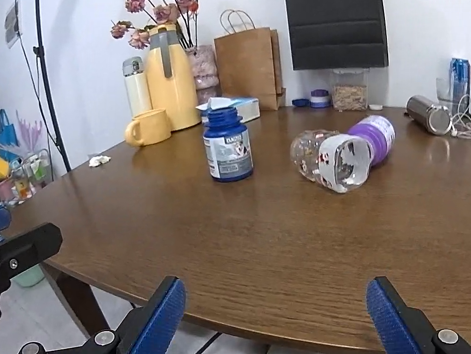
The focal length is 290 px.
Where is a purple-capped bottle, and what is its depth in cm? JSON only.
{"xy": [371, 135], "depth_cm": 35.8}
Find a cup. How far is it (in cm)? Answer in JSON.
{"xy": [334, 160], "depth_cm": 31.0}
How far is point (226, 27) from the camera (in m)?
0.802
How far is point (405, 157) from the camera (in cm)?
41.0
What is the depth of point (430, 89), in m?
0.709
